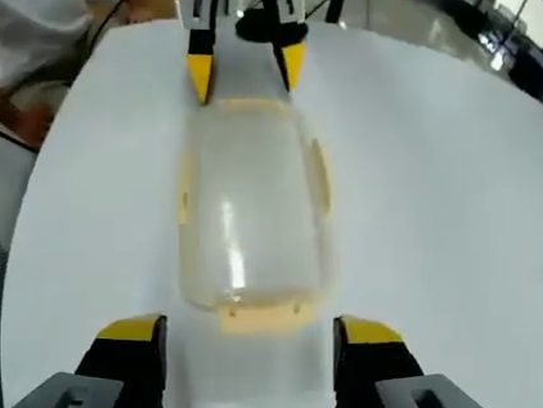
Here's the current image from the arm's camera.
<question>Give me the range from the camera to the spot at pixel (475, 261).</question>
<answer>Around 20.8 cm.</answer>
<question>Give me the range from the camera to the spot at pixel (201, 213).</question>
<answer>Around 19.7 cm.</answer>
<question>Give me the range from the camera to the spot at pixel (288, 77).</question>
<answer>Around 23.0 cm.</answer>
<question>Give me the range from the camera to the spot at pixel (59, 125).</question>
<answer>Around 22.0 cm.</answer>
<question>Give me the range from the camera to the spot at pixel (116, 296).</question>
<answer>Around 16.0 cm.</answer>
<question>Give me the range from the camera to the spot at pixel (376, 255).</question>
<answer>Around 19.9 cm.</answer>
